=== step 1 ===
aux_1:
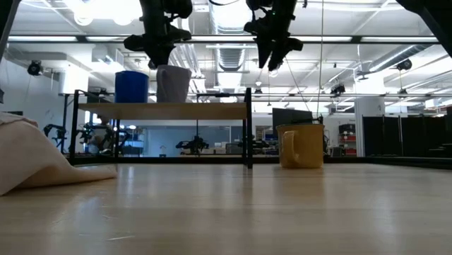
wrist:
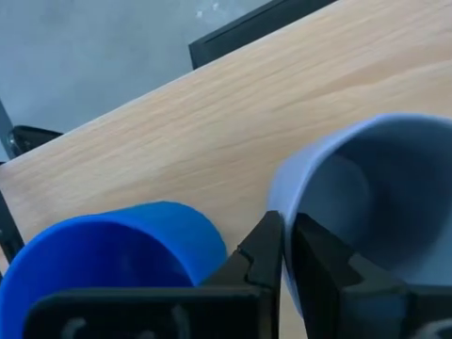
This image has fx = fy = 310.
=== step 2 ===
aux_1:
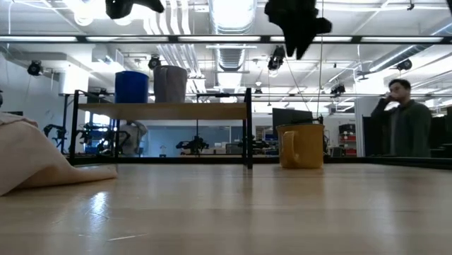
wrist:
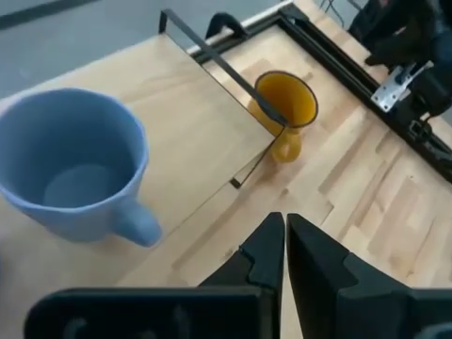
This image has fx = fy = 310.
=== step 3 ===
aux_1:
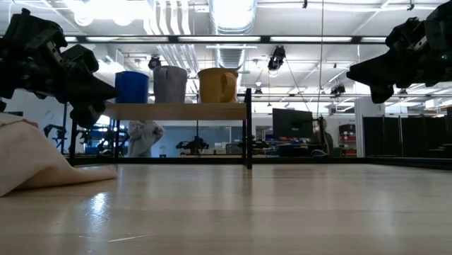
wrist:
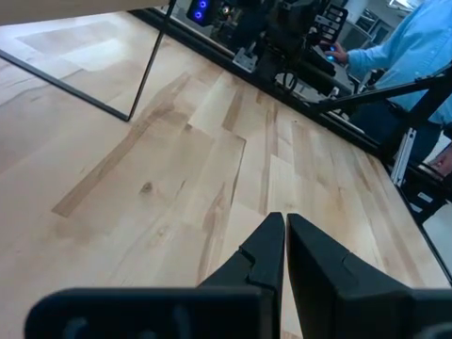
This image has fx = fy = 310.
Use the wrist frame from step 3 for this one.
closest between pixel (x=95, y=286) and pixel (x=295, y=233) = pixel (x=295, y=233)
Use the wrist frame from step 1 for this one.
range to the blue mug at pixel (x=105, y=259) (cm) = 19.1
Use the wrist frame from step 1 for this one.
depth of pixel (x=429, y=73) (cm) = 19.3
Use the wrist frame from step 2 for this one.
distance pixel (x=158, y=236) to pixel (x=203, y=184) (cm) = 12.1
